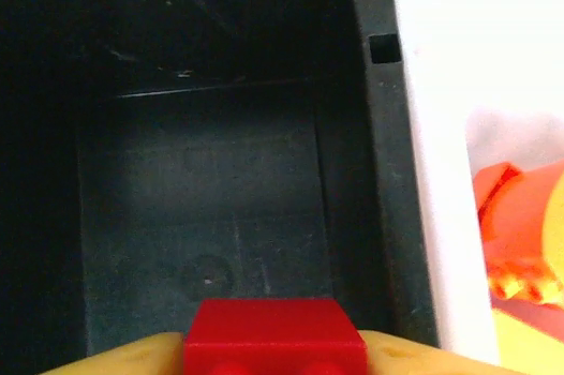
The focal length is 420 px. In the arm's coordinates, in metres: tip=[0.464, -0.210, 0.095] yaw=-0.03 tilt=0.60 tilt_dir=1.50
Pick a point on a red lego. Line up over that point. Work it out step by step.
Red lego: pixel (273, 369)
Where the gripper would land: (272, 350)
Error right in the image ≈ 0.000 m
Error up in the image ≈ 0.001 m
Image right, in the arm's axes = (cos(yaw), sin(yaw)) = (cos(-0.03), sin(-0.03)) = (1.000, -0.030)
Image up, in the arm's axes = (-sin(yaw), cos(yaw)) = (0.030, 1.000)
Move = error right * image right + error up * image up = 0.000 * (1.000, -0.030) + 0.001 * (0.030, 1.000) = (0.000, 0.001) m
Target = tip + move = (0.464, -0.210) + (0.000, 0.001) = (0.464, -0.209) m
Length of the move = sqrt(0.000^2 + 0.001^2) = 0.001 m
Lined up before moving (within 0.02 m)? 0.001 < 0.02, so yes
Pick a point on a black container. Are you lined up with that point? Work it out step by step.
Black container: pixel (3, 154)
Where the gripper would land: (272, 350)
Error right in the image ≈ -0.078 m
Error up in the image ≈ 0.052 m
Image right, in the arm's axes = (cos(yaw), sin(yaw)) = (cos(-0.03), sin(-0.03)) = (1.000, -0.030)
Image up, in the arm's axes = (-sin(yaw), cos(yaw)) = (0.030, 1.000)
Move = error right * image right + error up * image up = -0.078 * (1.000, -0.030) + 0.052 * (0.030, 1.000) = (-0.076, 0.054) m
Target = tip + move = (0.464, -0.210) + (-0.076, 0.054) = (0.388, -0.156) m
Length of the move = sqrt((-0.076)^2 + 0.054^2) = 0.093 m
Lined up (within 0.02 m)? 0.093 >= 0.02, so no
